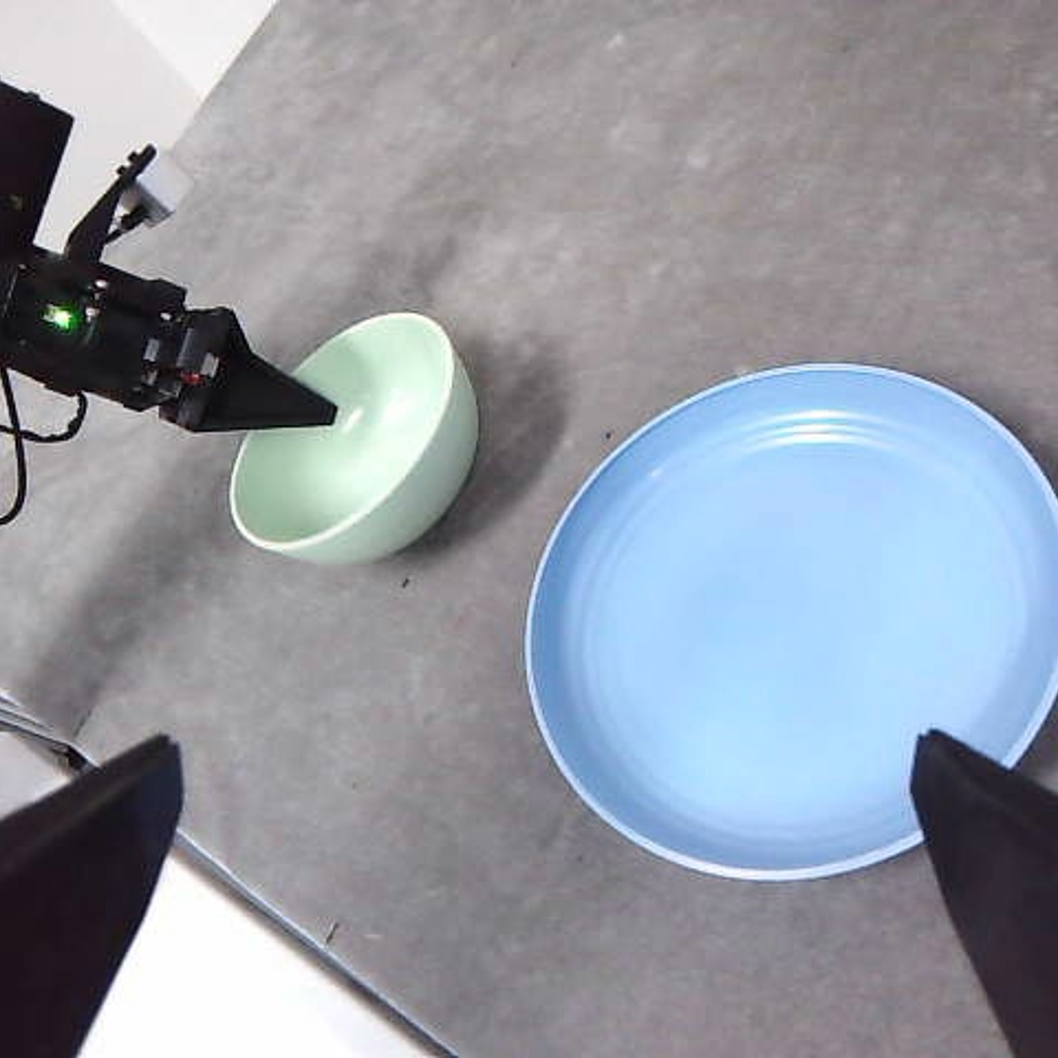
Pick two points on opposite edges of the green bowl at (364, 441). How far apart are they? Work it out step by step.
True span ≈ 12.8 cm
Edge pixels: (287, 556), (446, 334)
Span in the image = √((446 - 287)² + (556 - 334)²) = 273 px
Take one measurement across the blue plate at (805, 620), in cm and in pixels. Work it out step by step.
True span ≈ 19.5 cm
Edge pixels: (582, 799), (1017, 440)
Span in the image = √((1017 - 582)² + (799 - 440)²) = 564 px
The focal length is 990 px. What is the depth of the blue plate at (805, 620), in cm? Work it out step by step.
Depth = focal length · true span / span in the image = 990 · 19.5 / 564 = 34.2 cm
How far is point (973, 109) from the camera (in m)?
0.452
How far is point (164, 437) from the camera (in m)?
0.637
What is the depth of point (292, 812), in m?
0.446
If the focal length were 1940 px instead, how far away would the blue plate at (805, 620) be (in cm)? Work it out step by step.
Depth = focal length · true span / span in the image = 1940 · 19.5 / 564 = 67.1 cm
